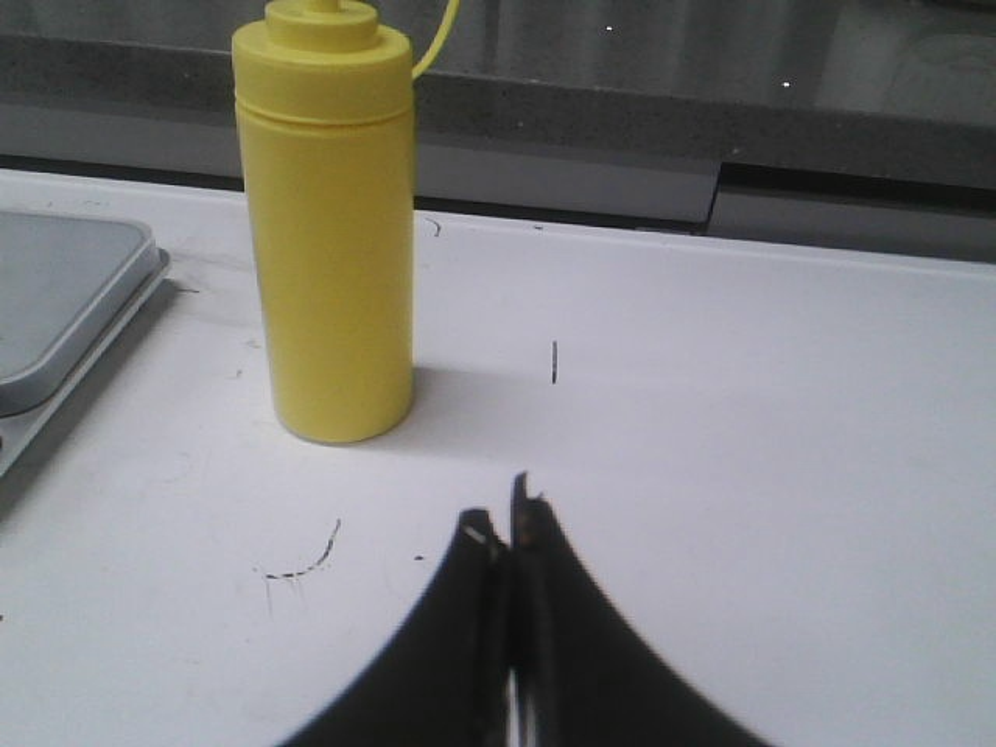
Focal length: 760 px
What move in the plane normal to the approach direction makes the tool tip face the bottle near (x=322, y=73) head-on? In centimeters, please. No need to be exact. Reply in plain English.
In its own frame, the gripper should go toward the bottle near (x=322, y=73) by 6 cm to the left and 7 cm up.
Along the approach axis only, how far from the fingertips to the scale near (x=78, y=276)? In centimeters, please. No need to be exact. Reply in plain English.
Moving straight along its axis, the tool tip reaches the level of the scale near (x=78, y=276) after 26 cm.
What is the depth gap between the gripper fingertips and the bottle near (x=322, y=73), along the approach direction only? In centimeters, please. No need to be exact. Reply in plain English.
The fingertips would come level with the bottle near (x=322, y=73) after a forward move of 16 cm.
Could you work out how far sideways the hand has to go to line up with the scale near (x=78, y=276)? In centimeters, please. No need to be exact. Reply in plain English.
Lining my fingers up with the scale near (x=78, y=276) takes a sideways move of 20 cm to the left.
